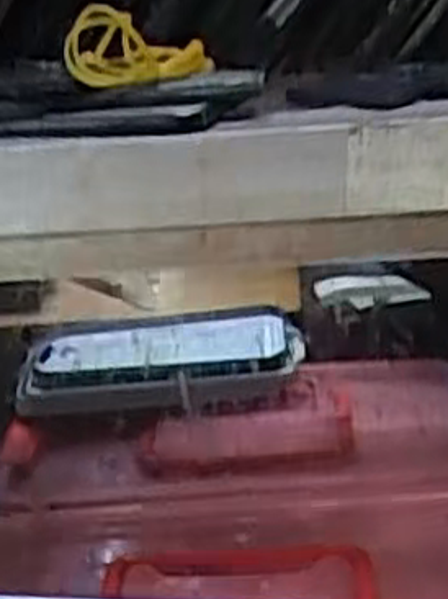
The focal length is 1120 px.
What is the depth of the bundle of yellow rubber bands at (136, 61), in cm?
31.4
